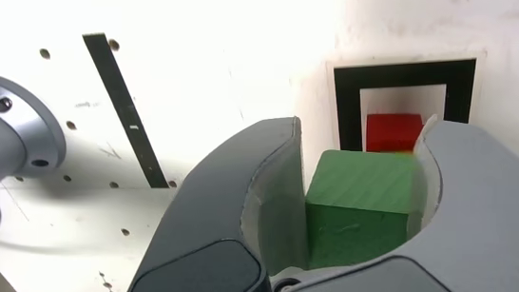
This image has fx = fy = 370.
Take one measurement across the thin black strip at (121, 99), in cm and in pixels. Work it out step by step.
Real size ≈ 14.8 cm
Edges: (92, 34), (162, 187)
Size in the image = √((162 - 92)² + (187 - 34)²) = 168 px
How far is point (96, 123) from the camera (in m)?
0.33
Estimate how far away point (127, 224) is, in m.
0.40
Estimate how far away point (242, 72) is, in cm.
28.2
